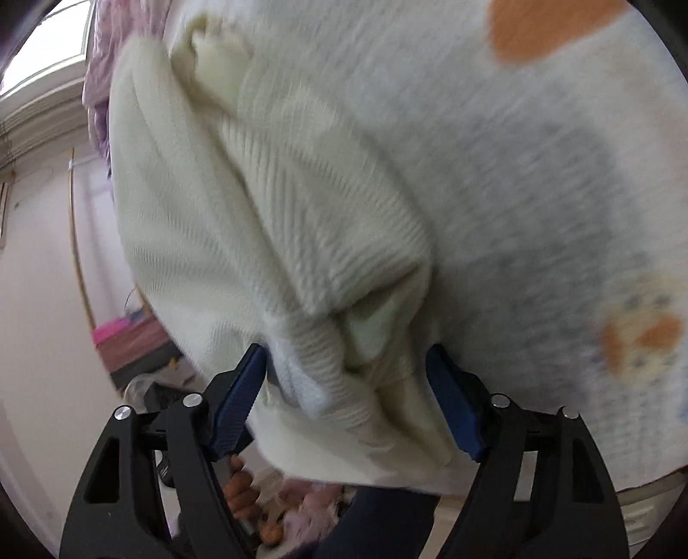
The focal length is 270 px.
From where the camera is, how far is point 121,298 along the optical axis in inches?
59.80

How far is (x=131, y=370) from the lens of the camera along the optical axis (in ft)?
3.89

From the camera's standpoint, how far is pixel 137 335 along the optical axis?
1.30m

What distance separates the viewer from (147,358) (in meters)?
1.28

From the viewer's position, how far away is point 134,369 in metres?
1.20

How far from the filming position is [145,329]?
135.1cm

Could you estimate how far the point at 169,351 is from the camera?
1.38m
